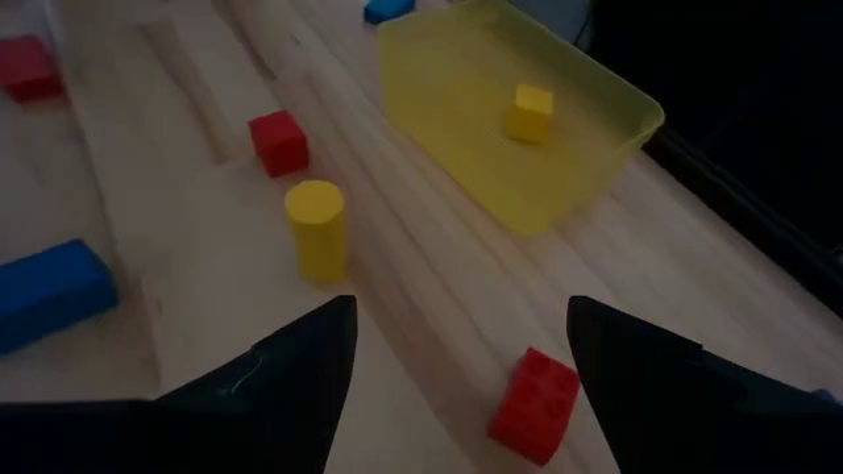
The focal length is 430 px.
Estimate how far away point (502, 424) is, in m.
0.213
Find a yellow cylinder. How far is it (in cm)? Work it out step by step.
Position in the image: (318, 228)
Edges: (292, 232), (345, 230)
Apparent size = sqrt((345 - 292)^2 + (232 - 230)^2) = 53 px
True size: about 2.7 cm
Depth = focal length * true size / apparent size = 430 * 2.7 / 53 = 21.9 cm
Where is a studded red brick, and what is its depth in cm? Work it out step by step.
Position in the image: (536, 404)
Edges: (506, 392), (568, 421)
Apparent size = sqrt((568 - 506)^2 + (421 - 392)^2) = 68 px
True size: about 3.3 cm
Depth = focal length * true size / apparent size = 430 * 3.3 / 68 = 20.9 cm
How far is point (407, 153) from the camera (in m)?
0.335
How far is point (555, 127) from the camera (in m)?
0.367
